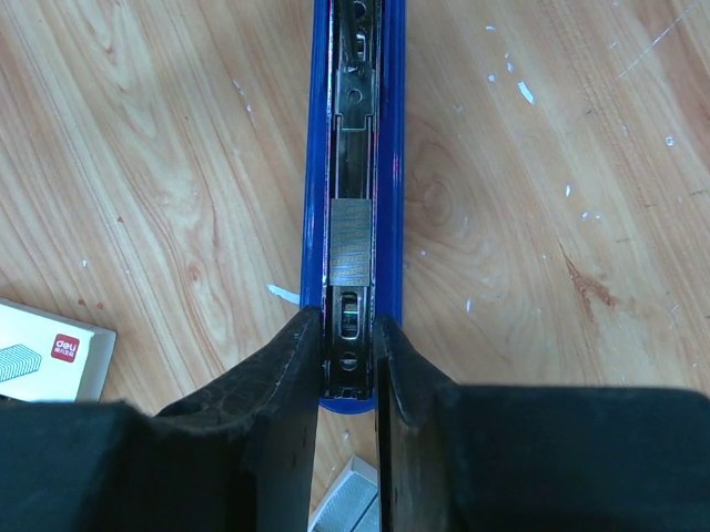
The estimated depth of the white box located at (17, 351) from the camera is sixteen centimetres.
Aligning the TCP with the white box located at (17, 351) requires a shift to the left.
